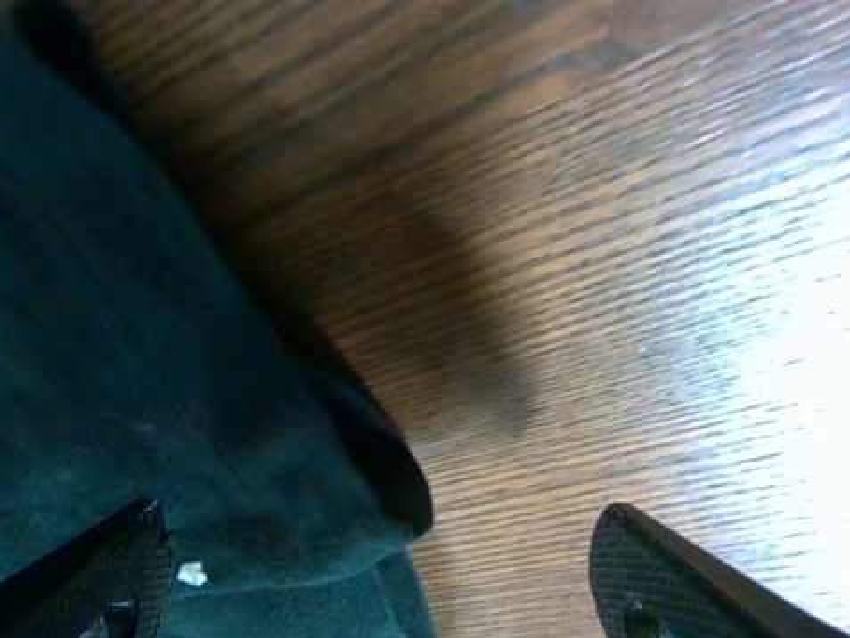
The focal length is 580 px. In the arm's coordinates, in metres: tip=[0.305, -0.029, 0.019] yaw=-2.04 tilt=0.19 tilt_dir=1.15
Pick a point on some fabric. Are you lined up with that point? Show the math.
Fabric: pixel (61, 376)
Spot straight below the gripper: (405, 431)
Offset right in the image ≈ -0.071 m
Offset up in the image ≈ 0.010 m
Image right, in the arm's axes = (cos(yaw), sin(yaw)) = (cos(-2.04), sin(-2.04)) = (-0.452, -0.892)
Image up, in the arm's axes = (-sin(yaw), cos(yaw)) = (0.892, -0.452)
Move = offset right * image right + offset up * image up = -0.071 * (-0.452, -0.892) + 0.010 * (0.892, -0.452) = (0.041, 0.059) m
Target = tip + move = (0.305, -0.029) + (0.041, 0.059) = (0.346, 0.030) m
Length of the move = sqrt(0.041^2 + 0.059^2) = 0.072 m
Lined up (within 0.02 m)? 0.072 >= 0.02, so no
